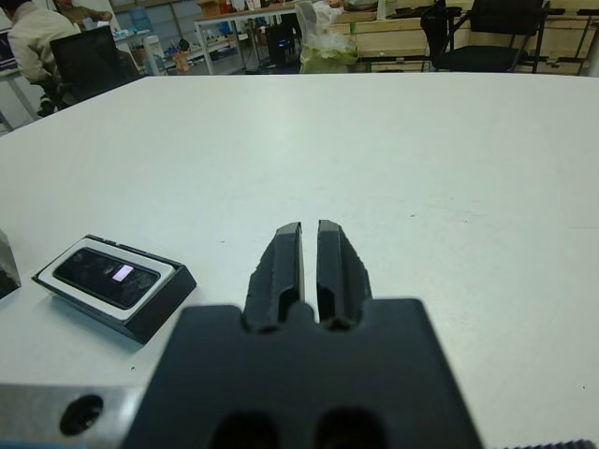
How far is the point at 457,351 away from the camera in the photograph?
0.468 ft

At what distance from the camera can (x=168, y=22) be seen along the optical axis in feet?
11.381

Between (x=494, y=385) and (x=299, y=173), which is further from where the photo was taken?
(x=299, y=173)

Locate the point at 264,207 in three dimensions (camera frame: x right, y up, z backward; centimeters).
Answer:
(-4.2, 3.0, -25.6)

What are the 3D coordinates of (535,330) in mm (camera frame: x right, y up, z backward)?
(120, -48, -145)

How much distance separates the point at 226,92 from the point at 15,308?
536 mm

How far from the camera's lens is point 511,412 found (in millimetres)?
120

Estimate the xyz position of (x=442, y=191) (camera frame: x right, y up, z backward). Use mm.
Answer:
(116, 43, -243)

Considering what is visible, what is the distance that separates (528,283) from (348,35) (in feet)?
8.155

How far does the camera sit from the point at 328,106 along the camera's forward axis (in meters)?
0.446

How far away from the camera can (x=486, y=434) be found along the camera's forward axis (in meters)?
0.116

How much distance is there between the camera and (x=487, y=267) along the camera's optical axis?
0.178 meters

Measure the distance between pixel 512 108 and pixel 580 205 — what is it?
220 millimetres

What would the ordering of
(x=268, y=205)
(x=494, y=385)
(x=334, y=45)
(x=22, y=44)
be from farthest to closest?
(x=334, y=45), (x=22, y=44), (x=268, y=205), (x=494, y=385)

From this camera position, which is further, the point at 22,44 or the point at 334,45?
the point at 334,45

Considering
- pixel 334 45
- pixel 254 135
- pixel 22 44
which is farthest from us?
pixel 334 45

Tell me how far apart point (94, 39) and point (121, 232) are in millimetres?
2070

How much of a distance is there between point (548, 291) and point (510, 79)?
18.24 inches

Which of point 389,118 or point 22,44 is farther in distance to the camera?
point 22,44

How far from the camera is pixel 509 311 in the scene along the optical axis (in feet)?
0.506

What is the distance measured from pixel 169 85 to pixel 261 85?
0.281 meters

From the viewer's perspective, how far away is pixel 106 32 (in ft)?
5.370

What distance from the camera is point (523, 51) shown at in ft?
5.087
